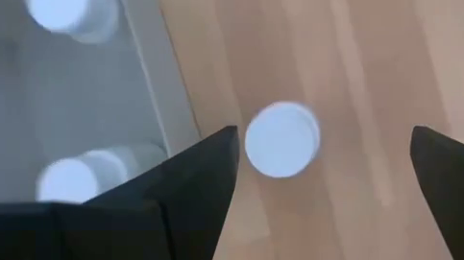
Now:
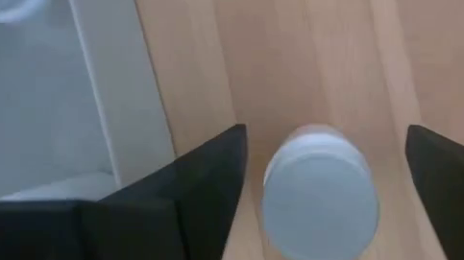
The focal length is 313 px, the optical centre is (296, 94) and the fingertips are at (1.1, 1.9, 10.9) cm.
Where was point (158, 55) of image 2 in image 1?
[184, 63]
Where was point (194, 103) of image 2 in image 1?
[211, 101]
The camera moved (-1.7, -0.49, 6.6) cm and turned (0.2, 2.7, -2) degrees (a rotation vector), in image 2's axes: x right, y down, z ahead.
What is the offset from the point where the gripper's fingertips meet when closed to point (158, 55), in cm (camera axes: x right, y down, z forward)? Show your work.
Same point in image 1: (184, 63)
Lens distortion: small, but the shift is too small to rely on once the turn is undone
Depth by eye ≈ 17.1 cm
Right of the camera = (x - centre x) × depth / focal length = (158 - 296) × 17.1 / 313 = -7.5 cm
Down from the camera = (y - centre y) × depth / focal length = (55 - 94) × 17.1 / 313 = -2.1 cm
From the fingertips = (right, down, depth) - fingertips = (-7.5, -2.1, 17.1) - (1.1, 1.9, 10.9) = (-8.6, -4.0, 6.2) cm
Would the fingertips close on that exact spot? no
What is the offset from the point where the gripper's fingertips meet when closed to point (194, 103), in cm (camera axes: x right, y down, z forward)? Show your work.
Same point in image 1: (211, 101)
Lens distortion: small
Corrected for the turn = (211, 101) rotated by (-0.2, -2.7, 2) degrees = (195, 99)
Disparity in y = 99 - 103 = -4 px, too small to triangulate
Depth by eye ≈ 16.9 cm
Right of the camera = (x - centre x) × depth / focal length = (194 - 296) × 16.9 / 313 = -5.5 cm
Down from the camera = (y - centre y) × depth / focal length = (103 - 94) × 16.9 / 313 = 0.5 cm
From the fingertips = (right, down, depth) - fingertips = (-5.5, 0.5, 16.9) - (1.1, 1.9, 10.9) = (-6.6, -1.4, 6.0) cm
Would the fingertips close on that exact spot? no
